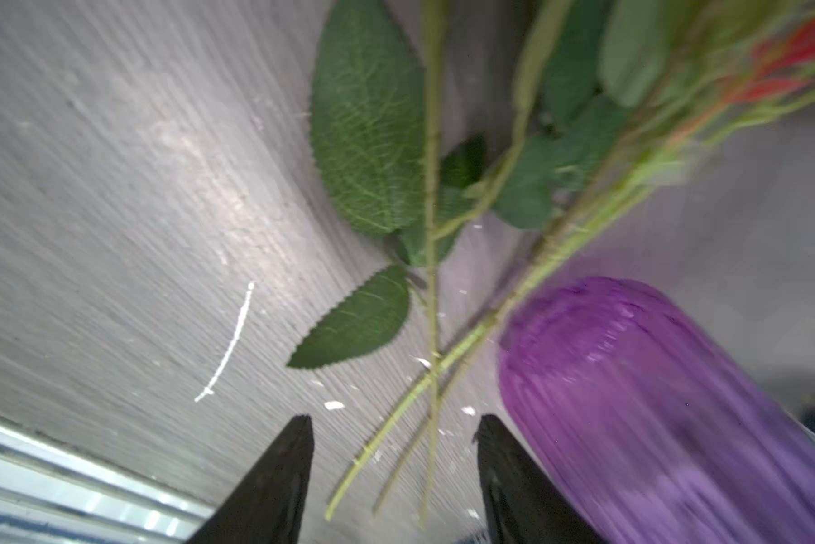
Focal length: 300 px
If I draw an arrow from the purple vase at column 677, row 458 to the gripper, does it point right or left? Left.
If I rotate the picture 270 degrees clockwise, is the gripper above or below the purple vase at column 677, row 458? Below.
